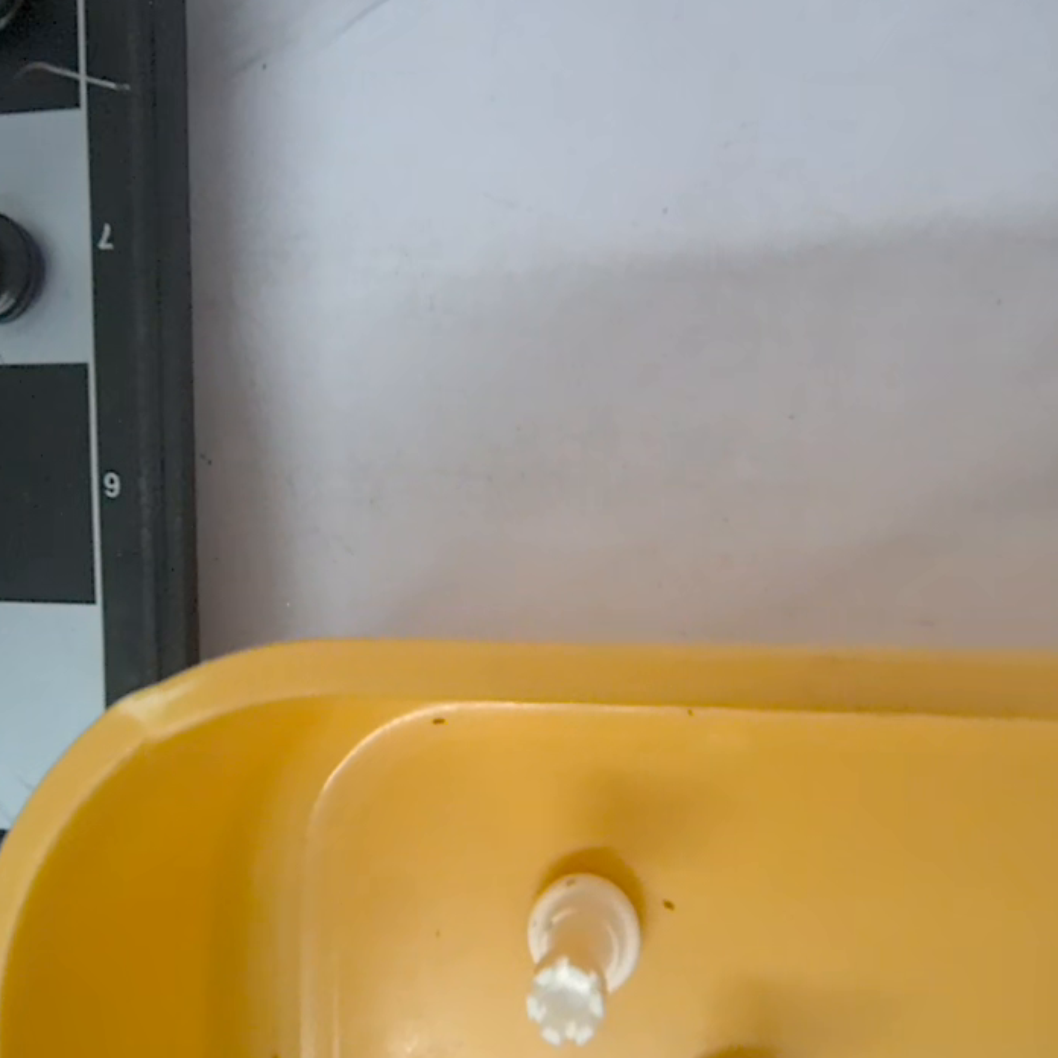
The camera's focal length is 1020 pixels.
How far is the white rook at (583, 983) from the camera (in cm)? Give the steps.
Physical size ≈ 2.6 cm
Opposite edges: (582, 1044), (585, 875)
Apparent size = √((585 − 582)² + (1044 − 875)²) = 169 px
Distance = focal length × physical size / apparent size = 1020 × 2.6 / 169 = 15.7 cm
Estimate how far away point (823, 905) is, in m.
0.159
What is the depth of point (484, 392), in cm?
16.6
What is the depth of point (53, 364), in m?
0.159
